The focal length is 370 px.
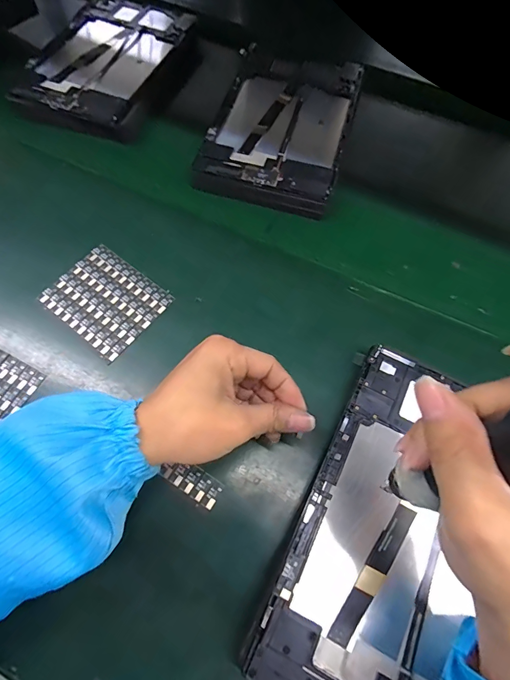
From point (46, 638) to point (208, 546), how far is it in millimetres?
117

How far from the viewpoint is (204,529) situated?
274 millimetres

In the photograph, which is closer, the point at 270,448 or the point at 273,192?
the point at 270,448

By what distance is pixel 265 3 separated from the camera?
69.6 cm

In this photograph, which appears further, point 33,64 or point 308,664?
point 33,64

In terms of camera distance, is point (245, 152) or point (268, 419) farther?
point (245, 152)

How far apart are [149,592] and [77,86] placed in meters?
0.510

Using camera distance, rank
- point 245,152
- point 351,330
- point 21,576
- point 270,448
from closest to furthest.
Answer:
point 21,576 < point 270,448 < point 351,330 < point 245,152

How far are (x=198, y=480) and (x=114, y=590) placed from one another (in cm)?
8.9

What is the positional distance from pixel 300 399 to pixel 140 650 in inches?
7.76

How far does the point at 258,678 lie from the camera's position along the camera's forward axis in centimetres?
22.2

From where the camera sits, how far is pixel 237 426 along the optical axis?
0.737 ft

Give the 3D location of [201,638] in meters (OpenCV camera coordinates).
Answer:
(-0.036, 0.200, 0.248)

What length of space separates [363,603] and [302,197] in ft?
1.133

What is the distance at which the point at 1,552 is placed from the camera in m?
0.192

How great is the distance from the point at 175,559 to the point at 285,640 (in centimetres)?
8.8

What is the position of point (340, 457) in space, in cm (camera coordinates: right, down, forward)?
(6.3, 8.7, 27.4)

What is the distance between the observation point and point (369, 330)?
0.346m

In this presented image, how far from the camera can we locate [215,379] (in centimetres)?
22.6

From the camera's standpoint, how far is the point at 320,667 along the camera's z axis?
228mm

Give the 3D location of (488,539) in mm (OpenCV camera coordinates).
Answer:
(84, 72, 134)

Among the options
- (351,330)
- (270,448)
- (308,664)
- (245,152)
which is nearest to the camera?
(308,664)

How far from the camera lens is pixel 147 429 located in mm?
212
